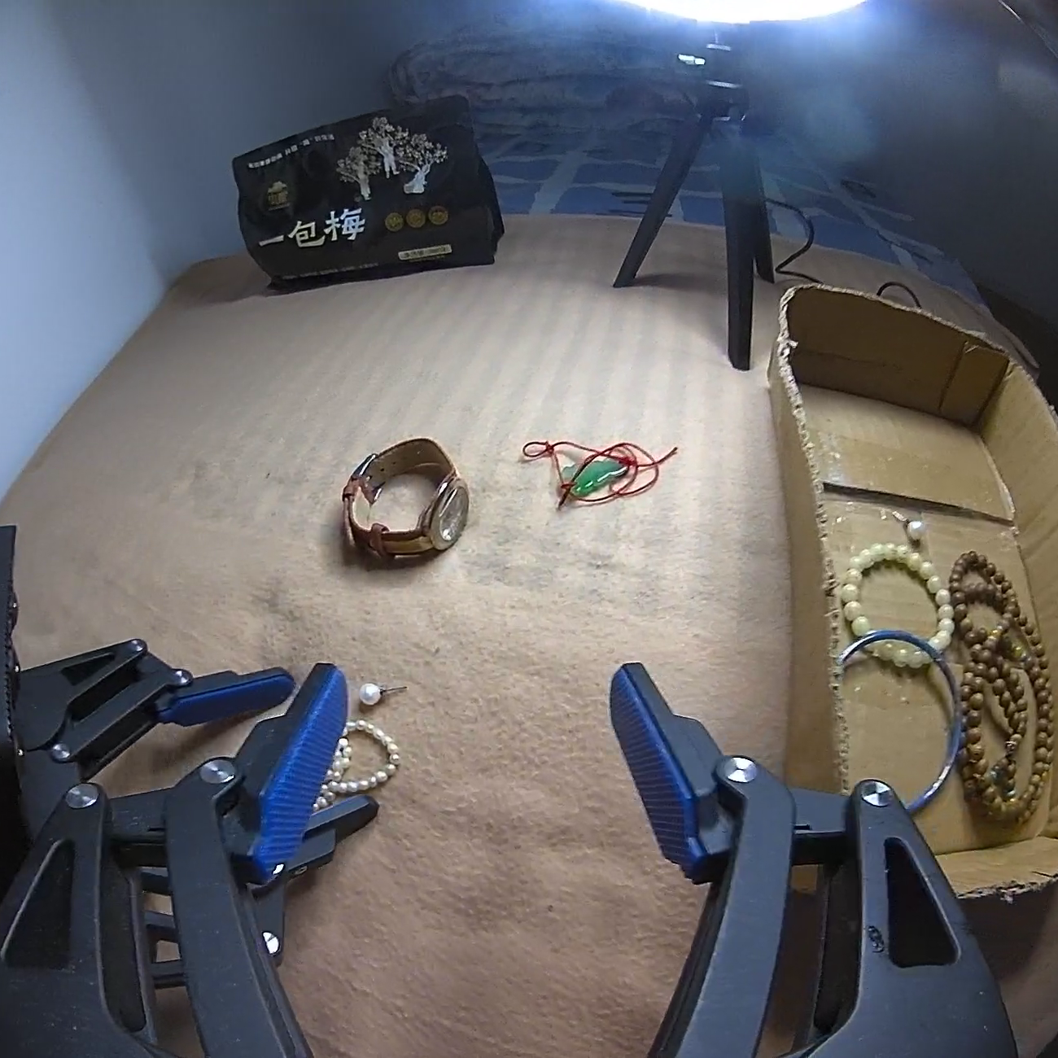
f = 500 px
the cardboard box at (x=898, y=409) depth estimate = 20.7 cm
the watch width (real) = 5.8 cm
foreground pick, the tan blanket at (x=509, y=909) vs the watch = The tan blanket
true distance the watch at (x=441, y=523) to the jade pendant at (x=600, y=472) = 7.7 cm
